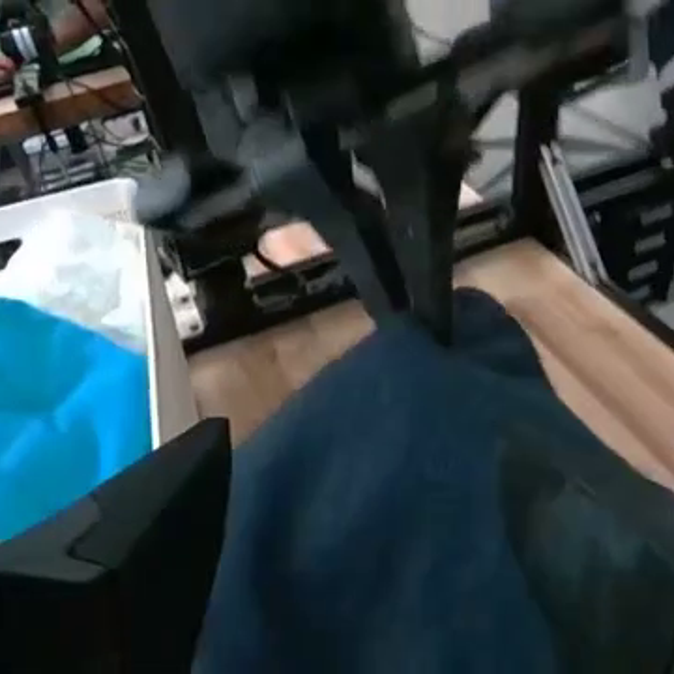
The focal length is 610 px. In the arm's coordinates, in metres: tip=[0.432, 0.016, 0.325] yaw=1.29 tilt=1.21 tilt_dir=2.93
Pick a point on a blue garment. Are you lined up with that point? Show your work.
Blue garment: at (17, 422)
Where the gripper would land if it went straight down: below the picture
Gap right in the picture ≈ -0.238 m
Gap up in the picture ≈ 0.191 m
Picture right, in the arm's axes = (cos(yaw), sin(yaw)) = (cos(1.29), sin(1.29)) = (0.277, 0.961)
Picture up, in the arm's axes = (-sin(yaw), cos(yaw)) = (-0.961, 0.277)
Move = gap right × picture right + gap up × picture up = -0.238 × (0.277, 0.961) + 0.191 × (-0.961, 0.277) = (-0.249, -0.176) m
New position = tip + move = (0.432, 0.016) + (-0.249, -0.176) = (0.183, -0.160) m
Length of the move = √((-0.249)² + (-0.176)²) = 0.305 m
Lined up (within 0.02 m)? 0.305 ≥ 0.02, so no
